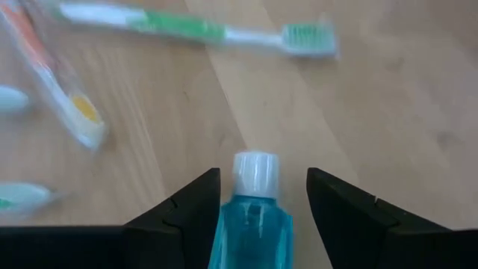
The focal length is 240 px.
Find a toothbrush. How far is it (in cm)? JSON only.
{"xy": [304, 39], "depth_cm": 13.5}
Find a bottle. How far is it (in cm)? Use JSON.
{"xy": [252, 238], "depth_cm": 9.5}
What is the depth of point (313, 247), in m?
0.112
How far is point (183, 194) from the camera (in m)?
0.076
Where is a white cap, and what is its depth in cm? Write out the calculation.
Pixel: (256, 164)
Edges: (233, 173), (277, 175)
Apparent size = sqrt((277 - 233)^2 + (175 - 173)^2) = 44 px
Real size: about 2.0 cm
Distance = focal length * real size / apparent size = 240 * 2.0 / 44 = 10.9 cm
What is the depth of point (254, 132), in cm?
13.1
